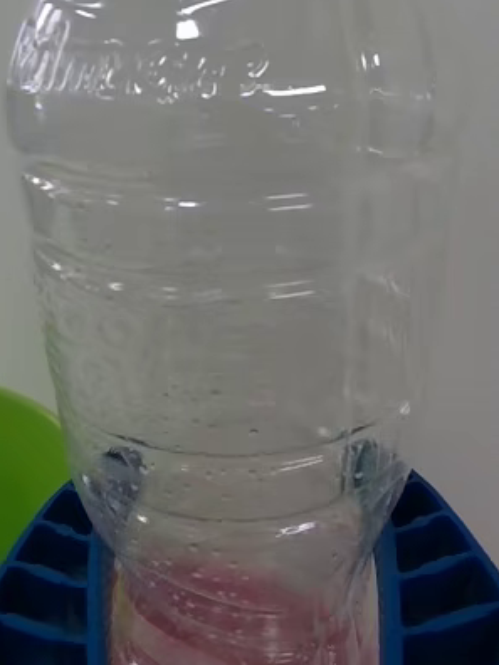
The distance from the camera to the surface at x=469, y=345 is 37 centimeters.
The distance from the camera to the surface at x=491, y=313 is 36 centimeters.
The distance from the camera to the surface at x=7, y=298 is 45 centimeters.
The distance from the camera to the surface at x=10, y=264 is 44 centimeters.
